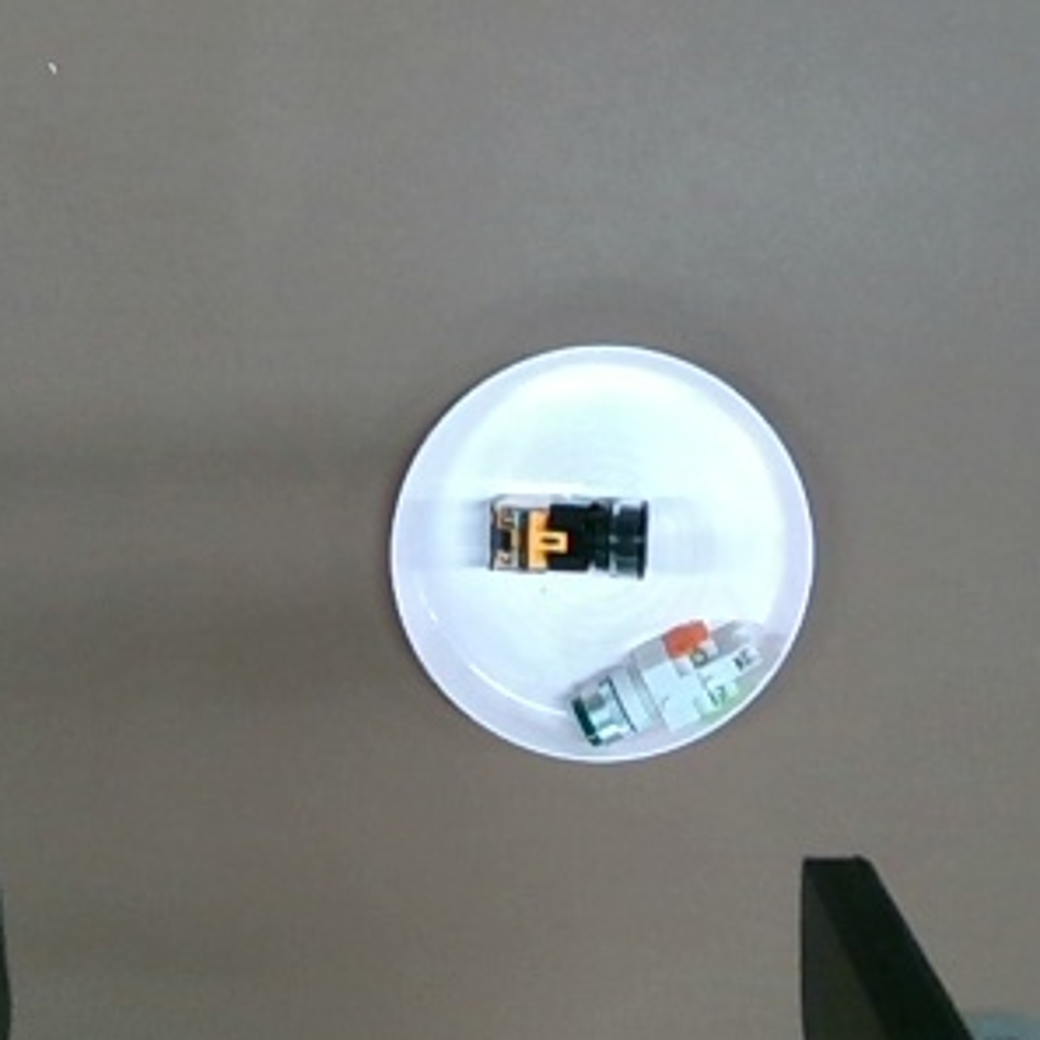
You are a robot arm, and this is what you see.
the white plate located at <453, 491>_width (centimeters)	19
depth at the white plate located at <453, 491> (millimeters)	604
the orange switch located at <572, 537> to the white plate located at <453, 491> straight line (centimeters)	6
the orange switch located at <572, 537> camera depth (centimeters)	57
